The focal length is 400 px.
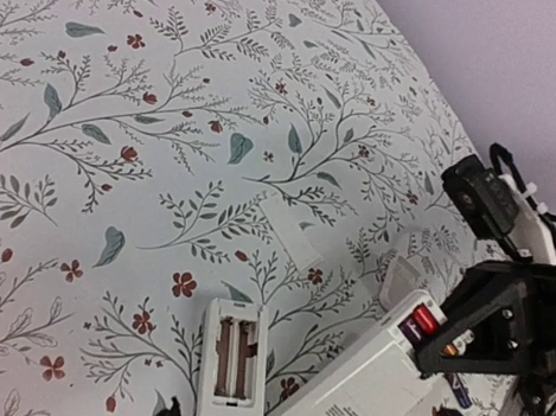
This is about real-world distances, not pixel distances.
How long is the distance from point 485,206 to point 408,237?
6.57 inches

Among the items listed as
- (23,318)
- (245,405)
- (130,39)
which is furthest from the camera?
(130,39)

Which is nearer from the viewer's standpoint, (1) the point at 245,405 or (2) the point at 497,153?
(1) the point at 245,405

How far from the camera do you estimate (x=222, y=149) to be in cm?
30.2

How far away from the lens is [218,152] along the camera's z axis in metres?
0.299

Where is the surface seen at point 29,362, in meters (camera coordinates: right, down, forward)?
(-0.129, 0.076, 0.170)

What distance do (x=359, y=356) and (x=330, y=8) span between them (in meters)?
0.472

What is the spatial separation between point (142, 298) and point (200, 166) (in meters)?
0.105

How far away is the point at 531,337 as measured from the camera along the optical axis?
0.678 ft

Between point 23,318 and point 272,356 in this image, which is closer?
point 23,318

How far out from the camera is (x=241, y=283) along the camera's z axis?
0.858ft

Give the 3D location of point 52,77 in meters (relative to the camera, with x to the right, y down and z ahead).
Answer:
(-0.158, -0.091, 0.244)

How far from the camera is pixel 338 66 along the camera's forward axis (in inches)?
17.82

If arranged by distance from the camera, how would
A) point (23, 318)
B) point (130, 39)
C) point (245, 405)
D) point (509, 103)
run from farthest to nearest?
point (509, 103), point (130, 39), point (245, 405), point (23, 318)

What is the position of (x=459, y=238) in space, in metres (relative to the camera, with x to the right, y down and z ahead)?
(0.215, 0.036, 0.446)

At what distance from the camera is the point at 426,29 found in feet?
2.155

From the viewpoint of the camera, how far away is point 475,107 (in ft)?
2.079

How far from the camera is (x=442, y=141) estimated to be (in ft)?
1.739

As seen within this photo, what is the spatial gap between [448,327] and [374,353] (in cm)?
4.8

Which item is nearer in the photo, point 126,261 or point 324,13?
point 126,261

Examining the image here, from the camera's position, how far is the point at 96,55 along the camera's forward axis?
272 mm

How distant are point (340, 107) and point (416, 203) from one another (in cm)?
13.2

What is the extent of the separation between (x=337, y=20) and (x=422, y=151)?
0.699 feet
